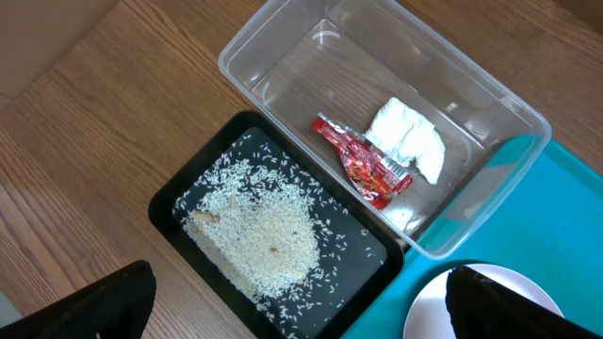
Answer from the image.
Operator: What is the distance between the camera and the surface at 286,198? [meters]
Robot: 0.403 m
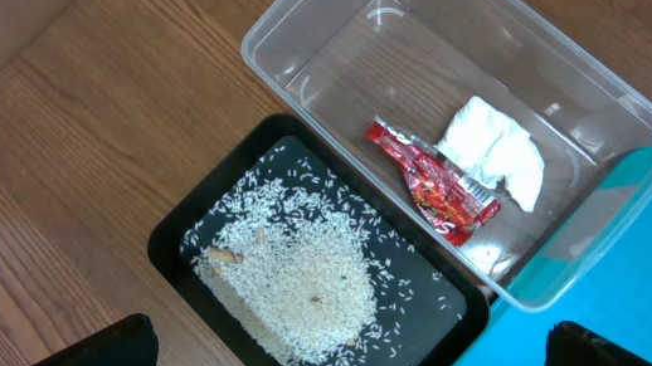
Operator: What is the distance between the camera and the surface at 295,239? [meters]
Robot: 0.405 m
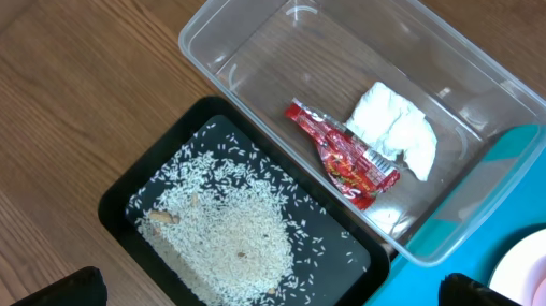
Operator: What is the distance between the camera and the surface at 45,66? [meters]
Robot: 0.456 m
